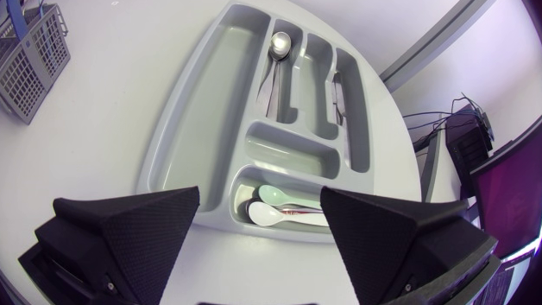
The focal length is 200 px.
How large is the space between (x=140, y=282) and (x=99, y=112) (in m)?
0.241

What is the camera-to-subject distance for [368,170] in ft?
0.849

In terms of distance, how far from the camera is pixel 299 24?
0.312m

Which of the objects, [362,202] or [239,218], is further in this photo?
[239,218]

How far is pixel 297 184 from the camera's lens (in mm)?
224

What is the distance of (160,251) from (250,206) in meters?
0.142

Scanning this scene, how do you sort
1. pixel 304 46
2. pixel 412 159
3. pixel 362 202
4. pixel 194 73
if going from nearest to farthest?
pixel 362 202 < pixel 194 73 < pixel 304 46 < pixel 412 159

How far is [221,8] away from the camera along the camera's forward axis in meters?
0.342

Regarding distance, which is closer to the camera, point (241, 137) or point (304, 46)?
point (241, 137)

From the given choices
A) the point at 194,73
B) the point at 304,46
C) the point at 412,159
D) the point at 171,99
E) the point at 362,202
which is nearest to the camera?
the point at 362,202

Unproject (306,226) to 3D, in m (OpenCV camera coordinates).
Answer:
(0.046, 0.094, 0.233)

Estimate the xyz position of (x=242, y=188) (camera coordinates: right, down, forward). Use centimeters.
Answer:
(-3.2, 4.1, 21.8)

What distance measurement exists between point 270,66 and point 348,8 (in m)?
0.469

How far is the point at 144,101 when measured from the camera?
0.211 m

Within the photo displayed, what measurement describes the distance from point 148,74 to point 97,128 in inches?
4.19

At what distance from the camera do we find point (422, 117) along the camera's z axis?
0.822 m

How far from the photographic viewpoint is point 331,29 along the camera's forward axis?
49.5 centimetres

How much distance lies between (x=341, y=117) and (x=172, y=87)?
0.280 meters

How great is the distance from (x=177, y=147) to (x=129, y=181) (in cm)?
7.1

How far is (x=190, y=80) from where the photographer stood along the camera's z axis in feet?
0.691

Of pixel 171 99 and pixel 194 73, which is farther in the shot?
pixel 194 73

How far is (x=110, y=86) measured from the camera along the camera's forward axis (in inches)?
7.66

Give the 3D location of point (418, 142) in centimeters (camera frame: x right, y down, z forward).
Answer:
(85.9, -4.6, 90.9)
